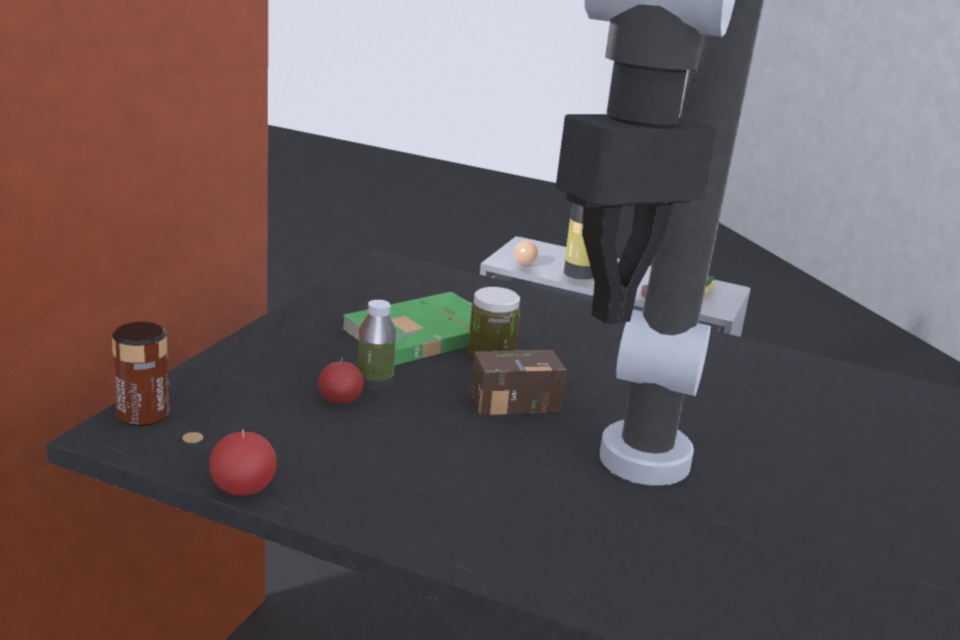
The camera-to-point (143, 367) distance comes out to 1.3 metres.
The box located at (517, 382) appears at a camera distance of 1.5 metres.
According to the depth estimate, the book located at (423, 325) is 1.7 metres from the camera.
